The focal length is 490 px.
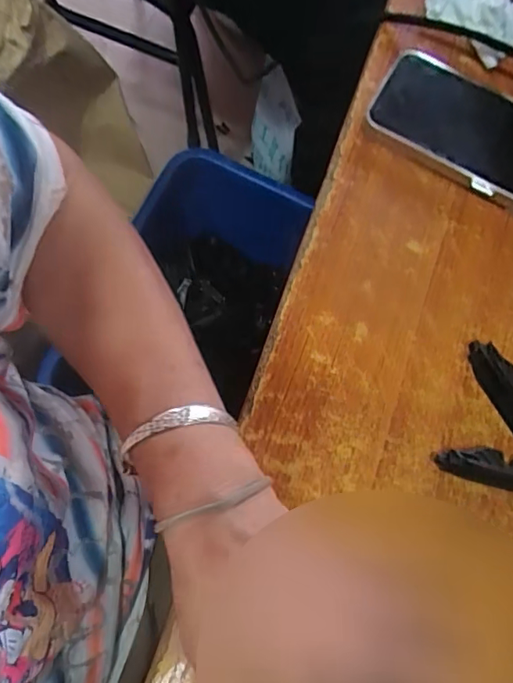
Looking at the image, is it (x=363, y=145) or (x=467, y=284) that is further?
(x=363, y=145)

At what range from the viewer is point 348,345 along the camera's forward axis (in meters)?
0.327

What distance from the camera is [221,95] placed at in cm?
111.2

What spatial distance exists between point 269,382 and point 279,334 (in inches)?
1.31

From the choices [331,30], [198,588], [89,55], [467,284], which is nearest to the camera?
[198,588]

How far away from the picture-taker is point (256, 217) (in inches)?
31.52

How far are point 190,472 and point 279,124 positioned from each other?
829 millimetres

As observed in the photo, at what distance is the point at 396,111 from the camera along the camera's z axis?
393 millimetres

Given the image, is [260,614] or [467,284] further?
[467,284]

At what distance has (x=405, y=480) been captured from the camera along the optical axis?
29.2 cm

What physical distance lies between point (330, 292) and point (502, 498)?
0.170 metres

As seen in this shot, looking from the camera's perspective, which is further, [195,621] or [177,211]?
[177,211]

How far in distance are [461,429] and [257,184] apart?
0.529m

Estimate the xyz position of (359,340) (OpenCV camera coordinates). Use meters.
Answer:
(0.066, 0.005, 0.329)

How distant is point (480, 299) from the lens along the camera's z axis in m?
0.349

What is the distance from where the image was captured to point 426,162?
1.265 feet

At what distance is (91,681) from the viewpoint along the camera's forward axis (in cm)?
30.8

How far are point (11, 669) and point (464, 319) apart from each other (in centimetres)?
33.8

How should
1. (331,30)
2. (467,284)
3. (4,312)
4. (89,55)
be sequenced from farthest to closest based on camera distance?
(331,30) → (89,55) → (467,284) → (4,312)

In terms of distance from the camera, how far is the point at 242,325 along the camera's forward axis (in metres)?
0.742

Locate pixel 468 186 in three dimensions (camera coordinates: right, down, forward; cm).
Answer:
(14.5, -9.7, 38.1)

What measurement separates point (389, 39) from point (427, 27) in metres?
0.026

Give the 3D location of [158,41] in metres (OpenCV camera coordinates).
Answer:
(-0.159, -0.452, 0.939)
